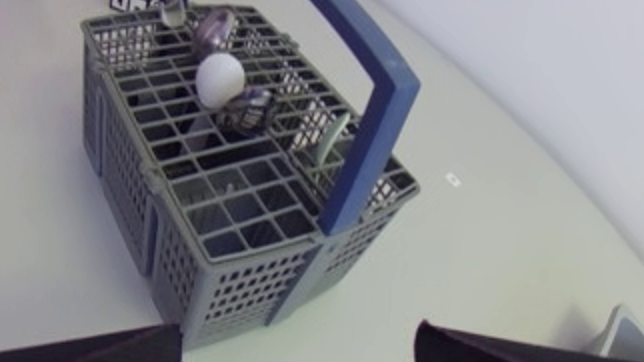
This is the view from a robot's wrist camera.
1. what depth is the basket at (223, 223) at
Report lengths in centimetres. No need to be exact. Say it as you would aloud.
twenty-one centimetres
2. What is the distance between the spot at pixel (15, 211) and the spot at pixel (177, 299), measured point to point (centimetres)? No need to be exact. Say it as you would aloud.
sixteen centimetres
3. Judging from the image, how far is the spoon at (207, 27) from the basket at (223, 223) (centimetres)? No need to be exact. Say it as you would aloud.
fourteen centimetres
